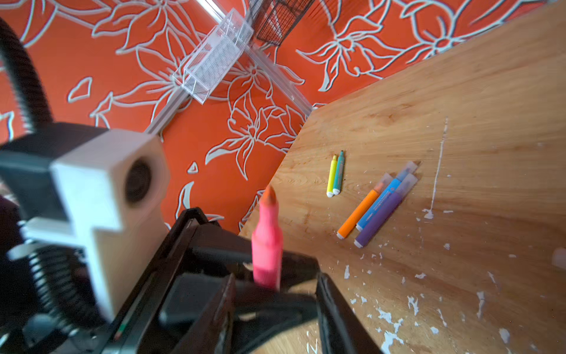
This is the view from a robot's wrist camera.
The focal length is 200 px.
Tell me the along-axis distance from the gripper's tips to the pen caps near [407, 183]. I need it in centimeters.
20.1 cm from the fingertips.
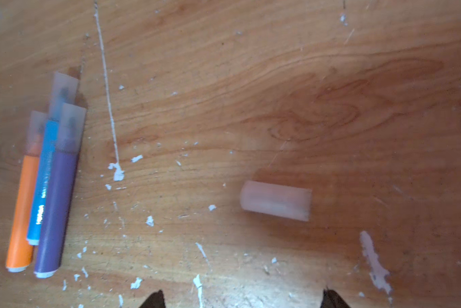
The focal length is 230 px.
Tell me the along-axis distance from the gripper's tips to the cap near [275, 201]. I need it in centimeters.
3.7 cm from the fingertips.
